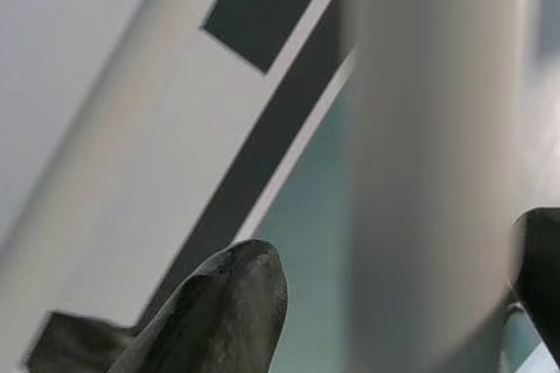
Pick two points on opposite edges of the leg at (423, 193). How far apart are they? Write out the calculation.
Real size ≈ 2.9 cm
Edge pixels: (353, 190), (519, 198)
Apparent size = sqrt((519 - 353)^2 + (198 - 190)^2) = 166 px
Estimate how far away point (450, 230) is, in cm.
8.3
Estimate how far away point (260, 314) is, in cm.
8.6
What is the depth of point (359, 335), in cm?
9.2
